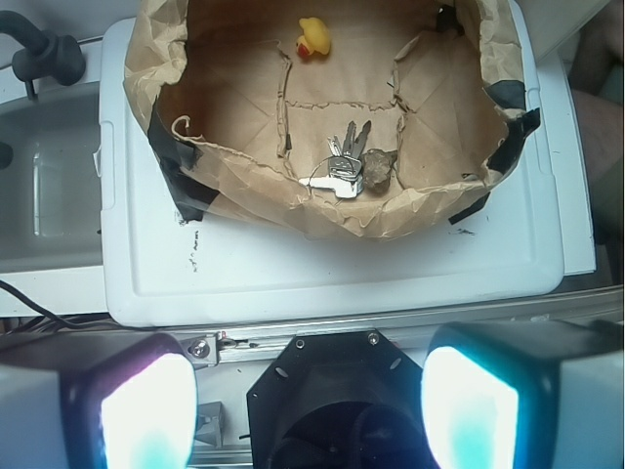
sensor-to-duck at [314, 37] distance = 27 cm.
the keys at [345, 168] z distance from camera = 28 cm.
more distant of point [510, 91] / point [196, 331] = Point [196, 331].
distance from the duck at [314, 37] to the rock at [377, 168] = 13 cm.
range point [43, 201] to the keys at [345, 168] = 29 cm.
camera-to-point [79, 198] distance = 29 cm.
point [455, 269] depth value = 28 cm.
